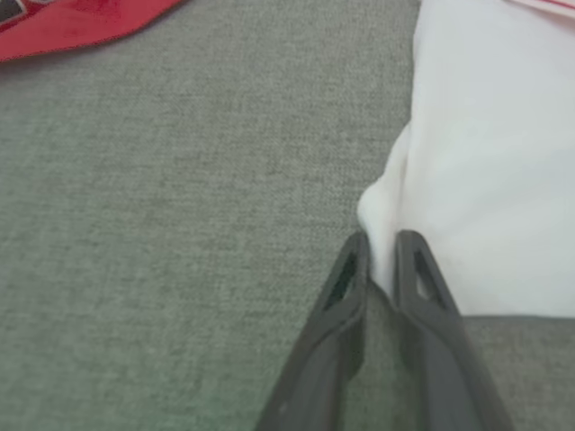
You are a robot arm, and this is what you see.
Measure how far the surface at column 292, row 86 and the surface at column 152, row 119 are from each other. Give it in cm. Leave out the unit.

4.3

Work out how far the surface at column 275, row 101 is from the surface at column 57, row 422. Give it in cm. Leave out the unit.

9.7

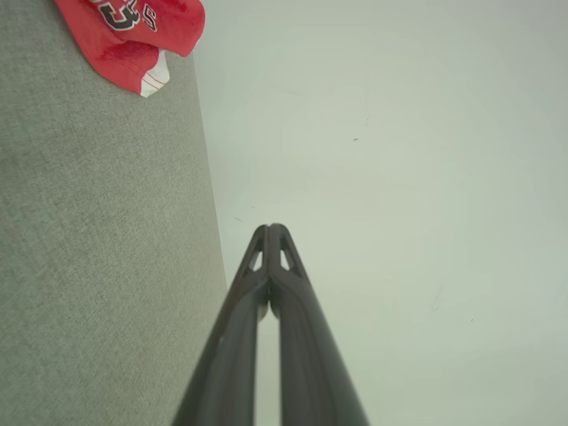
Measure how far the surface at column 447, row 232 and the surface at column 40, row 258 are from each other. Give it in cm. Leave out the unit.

61.3

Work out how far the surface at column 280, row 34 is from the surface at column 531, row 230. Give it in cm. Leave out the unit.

57.8

